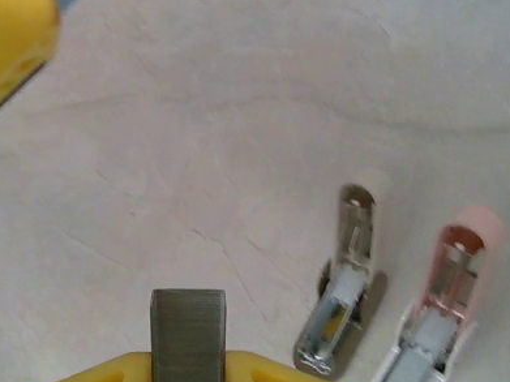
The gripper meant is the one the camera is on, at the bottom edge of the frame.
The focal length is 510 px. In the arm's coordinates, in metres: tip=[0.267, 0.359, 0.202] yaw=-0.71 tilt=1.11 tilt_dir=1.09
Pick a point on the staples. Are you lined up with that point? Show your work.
Staples: at (187, 348)
Going straight down, the gripper lands at: (187, 380)
Error right in the picture ≈ 0.002 m
Error up in the picture ≈ 0.004 m
Picture right, in the arm's axes = (cos(yaw), sin(yaw)) = (cos(-0.71), sin(-0.71)) = (0.758, -0.652)
Picture up, in the arm's axes = (-sin(yaw), cos(yaw)) = (0.652, 0.758)
Move = error right × picture right + error up × picture up = 0.002 × (0.758, -0.652) + 0.004 × (0.652, 0.758) = (0.004, 0.002) m
Target = tip + move = (0.267, 0.359) + (0.004, 0.002) = (0.271, 0.361) m
Distance to move = √(0.004² + 0.002²) = 0.004 m
Lined up (within 0.02 m)? 0.004 < 0.02, so yes
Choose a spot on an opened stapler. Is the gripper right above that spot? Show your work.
Opened stapler: at (342, 283)
Going straight down, the gripper lands at: (187, 380)
Error right in the picture ≈ 0.011 m
Error up in the picture ≈ 0.084 m
Picture right, in the arm's axes = (cos(yaw), sin(yaw)) = (cos(-0.71), sin(-0.71)) = (0.758, -0.652)
Picture up, in the arm's axes = (-sin(yaw), cos(yaw)) = (0.652, 0.758)
Move = error right × picture right + error up × picture up = 0.011 × (0.758, -0.652) + 0.084 × (0.652, 0.758) = (0.063, 0.057) m
Target = tip + move = (0.267, 0.359) + (0.063, 0.057) = (0.330, 0.416) m
Distance to move = √(0.063² + 0.057²) = 0.085 m
Lined up (within 0.02 m)? 0.085 ≥ 0.02, so no
